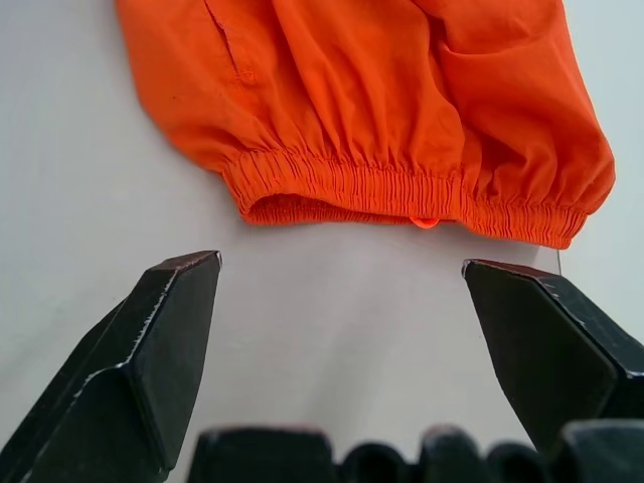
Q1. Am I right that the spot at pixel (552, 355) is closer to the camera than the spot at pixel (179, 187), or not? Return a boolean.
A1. True

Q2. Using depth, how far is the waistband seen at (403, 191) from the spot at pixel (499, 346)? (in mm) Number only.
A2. 106

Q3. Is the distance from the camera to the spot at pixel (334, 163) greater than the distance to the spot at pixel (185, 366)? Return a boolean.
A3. True

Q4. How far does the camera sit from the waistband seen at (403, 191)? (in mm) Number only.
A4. 179

